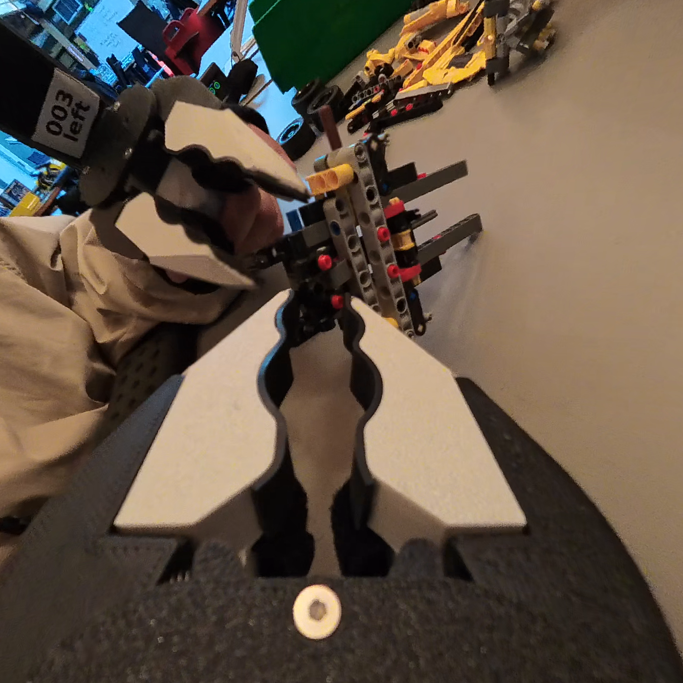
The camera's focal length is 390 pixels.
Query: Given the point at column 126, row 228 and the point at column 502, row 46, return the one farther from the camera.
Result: point at column 502, row 46
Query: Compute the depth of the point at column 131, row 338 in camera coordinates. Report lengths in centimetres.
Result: 37
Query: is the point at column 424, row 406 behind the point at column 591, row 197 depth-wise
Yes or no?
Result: No.
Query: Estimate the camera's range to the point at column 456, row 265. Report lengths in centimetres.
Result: 23
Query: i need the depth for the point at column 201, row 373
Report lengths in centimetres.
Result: 9
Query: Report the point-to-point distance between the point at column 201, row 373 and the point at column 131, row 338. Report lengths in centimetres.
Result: 32
